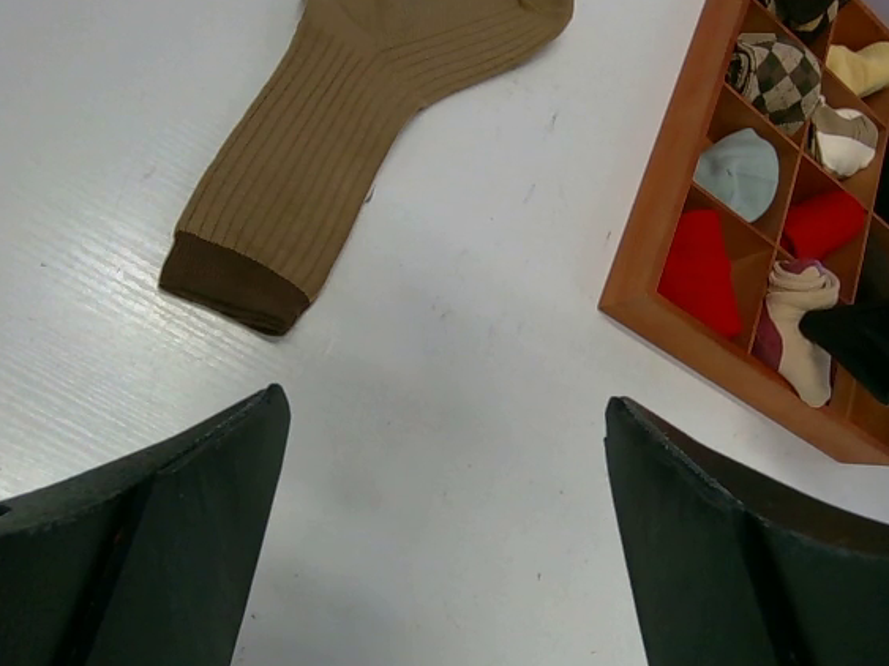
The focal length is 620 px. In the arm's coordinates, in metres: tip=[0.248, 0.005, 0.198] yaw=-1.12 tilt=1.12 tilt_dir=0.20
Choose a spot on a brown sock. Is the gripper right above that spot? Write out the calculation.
Brown sock: pixel (393, 44)
Spot straight below the gripper: (293, 426)
Error right in the picture ≈ 0.041 m
Error up in the picture ≈ 0.223 m
Picture right, in the arm's axes = (cos(yaw), sin(yaw)) = (cos(-1.12), sin(-1.12)) = (0.436, -0.900)
Picture up, in the arm's axes = (-sin(yaw), cos(yaw)) = (0.900, 0.436)
Move = error right * picture right + error up * picture up = 0.041 * (0.436, -0.900) + 0.223 * (0.900, 0.436) = (0.219, 0.060) m
New position = tip + move = (0.248, 0.005) + (0.219, 0.060) = (0.467, 0.065) m
Distance to move = sqrt(0.219^2 + 0.060^2) = 0.227 m
Lined up (within 0.02 m)? 0.227 >= 0.02, so no
